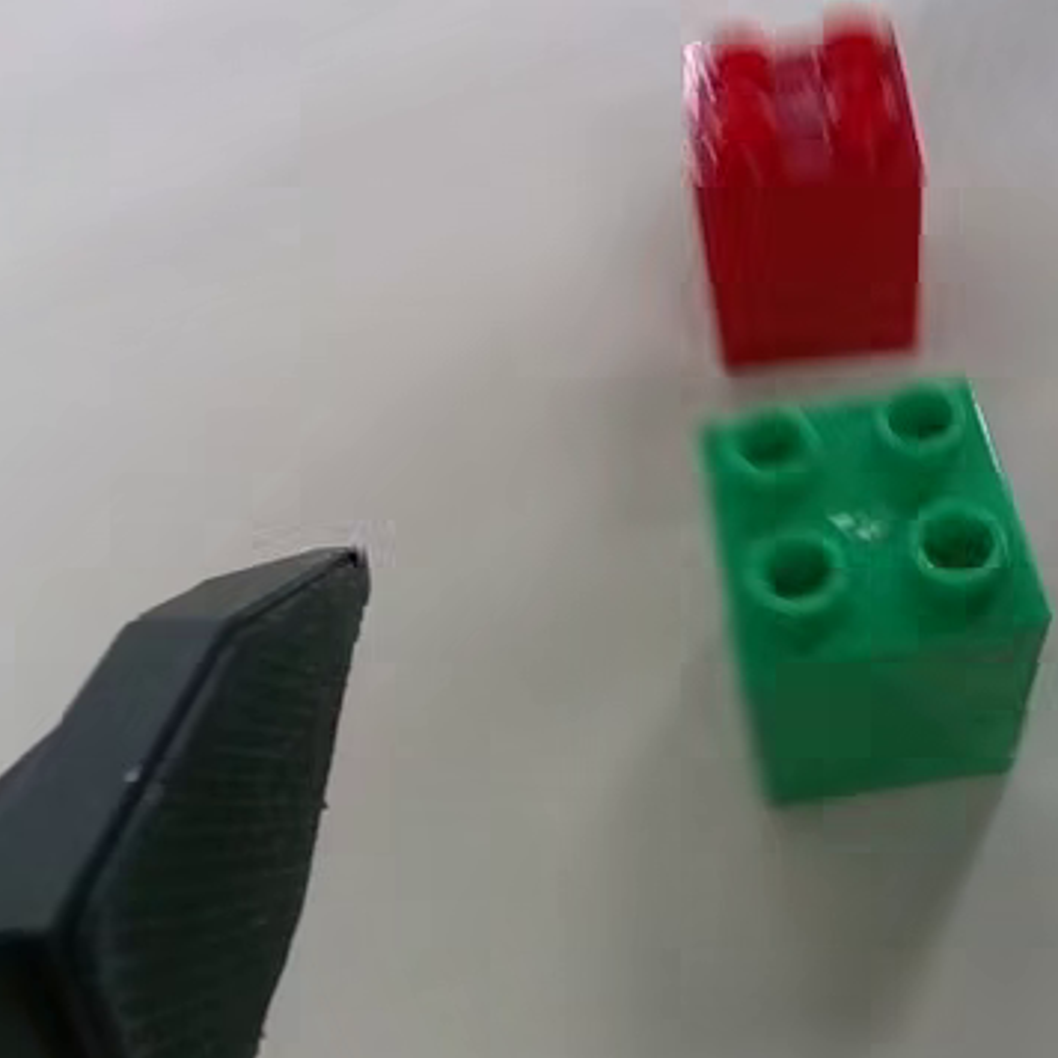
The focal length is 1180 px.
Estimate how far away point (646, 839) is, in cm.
14.5
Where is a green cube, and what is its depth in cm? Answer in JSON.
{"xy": [890, 610], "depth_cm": 12.2}
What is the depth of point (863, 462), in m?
0.133
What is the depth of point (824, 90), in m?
0.173
